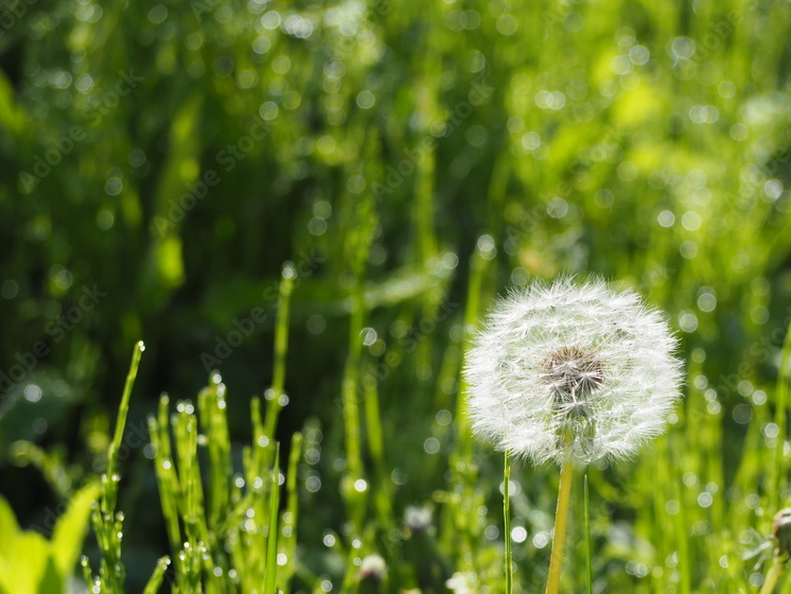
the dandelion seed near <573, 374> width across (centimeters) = 4.4
